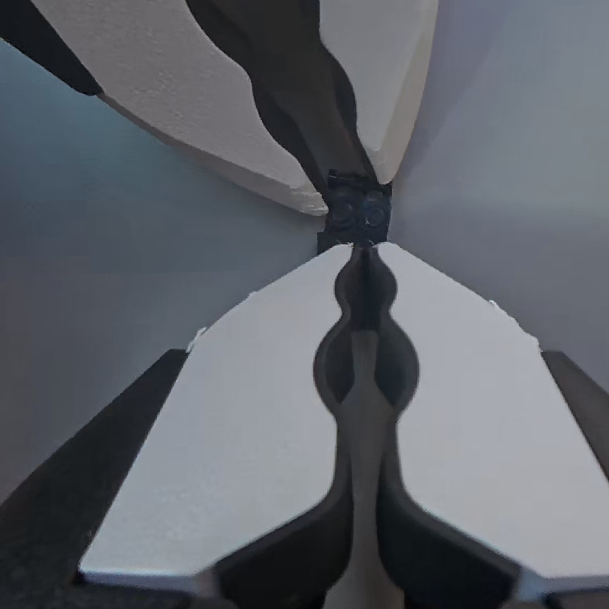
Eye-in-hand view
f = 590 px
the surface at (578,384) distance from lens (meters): 0.085
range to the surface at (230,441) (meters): 0.080
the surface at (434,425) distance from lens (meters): 0.080
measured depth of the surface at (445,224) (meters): 0.150
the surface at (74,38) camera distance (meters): 0.101
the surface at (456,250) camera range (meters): 0.150
